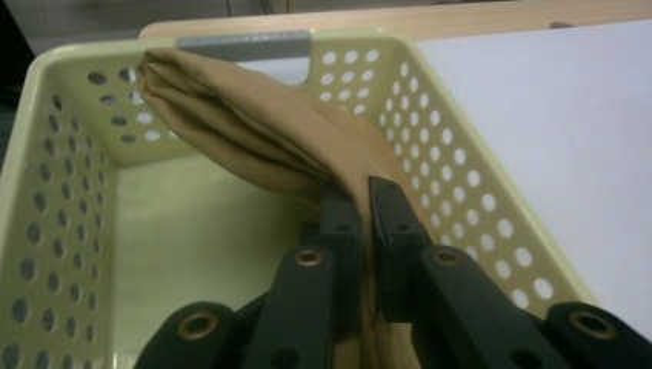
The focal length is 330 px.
Measure the brown cloth located at (254, 131) to the basket located at (462, 168), straight line.
A) 24.4 cm
B) 8.5 cm
C) 12.1 cm
D) 17.2 cm
C)
What is the distance between the camera and the basket located at (462, 168)?
A) 9.9 cm
B) 18.3 cm
B)
whats closer to the camera point (136, 255) or point (451, 291)
A) point (451, 291)
B) point (136, 255)
A)
Could you estimate how far the brown cloth located at (254, 131) is from the camera?
A) 11.4 cm
B) 7.4 cm
A)
When you look at this picture and think about how far things are from the camera, which would you say is nearer, point (228, 148) or point (538, 176)?
A) point (228, 148)
B) point (538, 176)
A)
Where along the depth axis is point (600, 225), counting from the camera?
A) 12.3 cm
B) 26.0 cm
B)
So how far away from us is point (76, 348) in this picture?
A) 14.1 cm
B) 29.7 cm
A)
